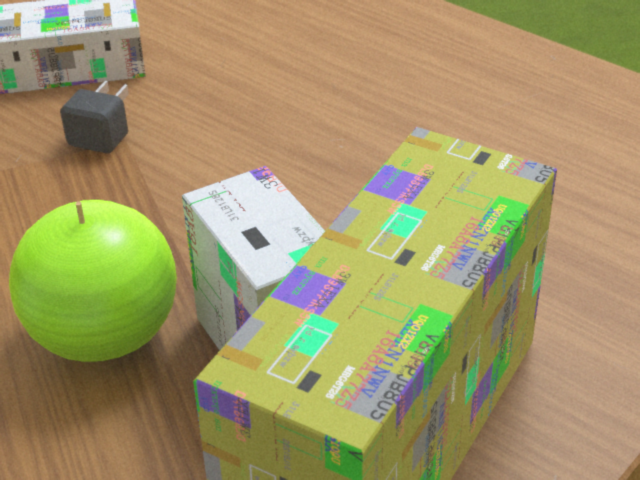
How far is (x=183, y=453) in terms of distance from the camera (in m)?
0.467

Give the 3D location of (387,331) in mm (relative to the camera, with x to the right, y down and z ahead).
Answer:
(23, 31, 379)

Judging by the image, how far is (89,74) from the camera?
683mm

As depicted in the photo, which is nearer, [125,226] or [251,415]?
[251,415]

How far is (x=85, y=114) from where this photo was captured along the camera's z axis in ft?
2.018

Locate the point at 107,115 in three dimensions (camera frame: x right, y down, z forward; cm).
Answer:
(-11.6, -6.8, 61.5)

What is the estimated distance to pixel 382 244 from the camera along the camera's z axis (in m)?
0.413

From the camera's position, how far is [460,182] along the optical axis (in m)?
0.441

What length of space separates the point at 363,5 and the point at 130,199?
0.244 meters

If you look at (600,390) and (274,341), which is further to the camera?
(600,390)

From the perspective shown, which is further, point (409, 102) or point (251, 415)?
point (409, 102)

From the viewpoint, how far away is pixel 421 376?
1.214 feet

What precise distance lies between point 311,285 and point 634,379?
0.579ft

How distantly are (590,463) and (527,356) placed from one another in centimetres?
6.3

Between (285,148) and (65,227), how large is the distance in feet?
0.605

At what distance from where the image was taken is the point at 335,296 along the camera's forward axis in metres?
0.393

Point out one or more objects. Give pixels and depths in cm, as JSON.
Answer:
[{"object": "charger", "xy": [95, 119], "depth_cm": 61.4}]

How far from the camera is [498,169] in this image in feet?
1.466
